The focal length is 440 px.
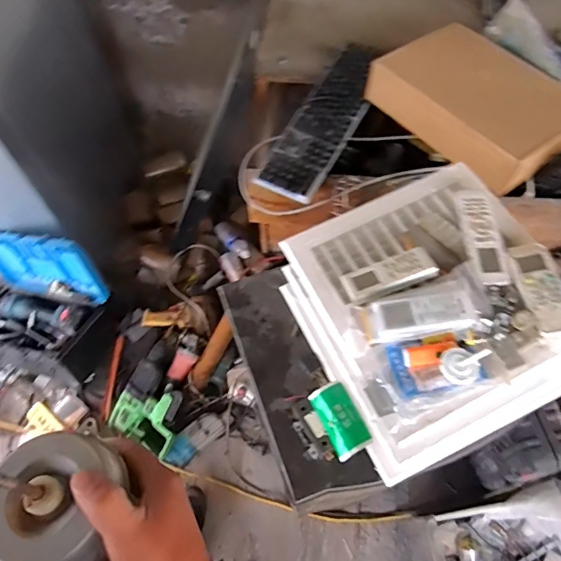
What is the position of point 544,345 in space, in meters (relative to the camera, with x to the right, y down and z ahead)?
(0.340, 0.084, 0.570)

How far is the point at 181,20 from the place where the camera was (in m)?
1.73

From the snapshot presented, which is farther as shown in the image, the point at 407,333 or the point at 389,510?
the point at 389,510

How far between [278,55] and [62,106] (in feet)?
6.22

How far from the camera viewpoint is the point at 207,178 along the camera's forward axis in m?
1.27

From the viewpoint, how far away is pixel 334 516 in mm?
1304

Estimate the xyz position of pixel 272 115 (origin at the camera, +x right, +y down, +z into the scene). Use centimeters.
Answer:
(-2.0, -43.3, 115.9)

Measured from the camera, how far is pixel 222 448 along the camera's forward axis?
1.41 metres

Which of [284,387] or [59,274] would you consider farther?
[59,274]

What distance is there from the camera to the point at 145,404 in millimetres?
1368

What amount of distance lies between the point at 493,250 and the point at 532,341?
0.14 meters

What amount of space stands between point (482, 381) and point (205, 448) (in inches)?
42.44

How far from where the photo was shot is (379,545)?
126.6cm

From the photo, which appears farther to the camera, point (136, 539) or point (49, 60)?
point (49, 60)

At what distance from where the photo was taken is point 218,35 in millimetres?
1788

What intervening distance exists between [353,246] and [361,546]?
101.0 cm

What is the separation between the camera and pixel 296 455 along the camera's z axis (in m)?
0.64

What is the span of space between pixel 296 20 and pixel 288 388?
3.147 feet

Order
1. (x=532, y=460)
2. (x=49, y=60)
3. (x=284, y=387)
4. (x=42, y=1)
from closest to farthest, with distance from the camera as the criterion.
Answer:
(x=284, y=387) < (x=532, y=460) < (x=42, y=1) < (x=49, y=60)

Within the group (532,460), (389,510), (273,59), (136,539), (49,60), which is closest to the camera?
(136,539)

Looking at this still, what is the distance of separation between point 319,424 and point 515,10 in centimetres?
92.3

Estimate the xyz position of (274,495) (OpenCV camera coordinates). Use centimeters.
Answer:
(-1.7, 65.8, 135.2)

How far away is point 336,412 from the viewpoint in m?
0.55
